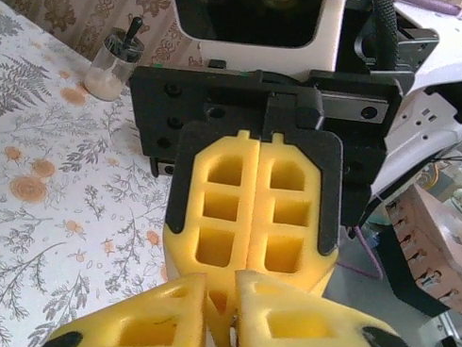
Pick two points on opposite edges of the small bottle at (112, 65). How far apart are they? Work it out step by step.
Actual size ≈ 15.3 cm
Edges: (95, 96), (140, 18)
Size in pixels = √((140 − 95)² + (96 − 18)²) = 90 px
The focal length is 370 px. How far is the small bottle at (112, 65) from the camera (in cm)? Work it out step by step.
Distance = focal length × actual size / size in pixels = 370 × 15.3 / 90 = 62.9 cm
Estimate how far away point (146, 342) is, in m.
0.073
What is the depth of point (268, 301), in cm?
7.4
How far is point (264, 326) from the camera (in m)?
0.065
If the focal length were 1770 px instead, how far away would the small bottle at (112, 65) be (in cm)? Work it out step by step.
Distance = focal length × actual size / size in pixels = 1770 × 15.3 / 90 = 300.9 cm
